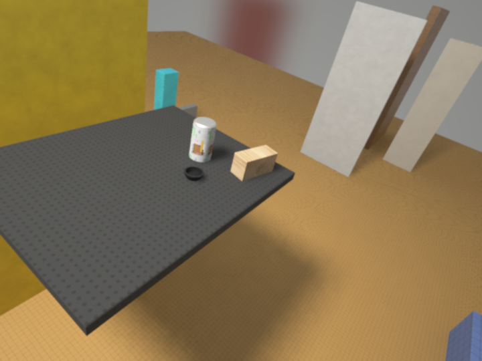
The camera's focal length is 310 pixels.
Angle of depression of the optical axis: 34 deg
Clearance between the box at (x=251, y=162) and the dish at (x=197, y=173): 9.3 cm
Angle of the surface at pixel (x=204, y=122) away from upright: 89 deg
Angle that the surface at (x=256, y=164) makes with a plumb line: 0 deg
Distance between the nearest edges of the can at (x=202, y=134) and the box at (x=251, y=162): 7.5 cm
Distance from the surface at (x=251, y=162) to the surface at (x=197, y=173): 15.4 cm
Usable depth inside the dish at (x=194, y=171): 1.4 cm
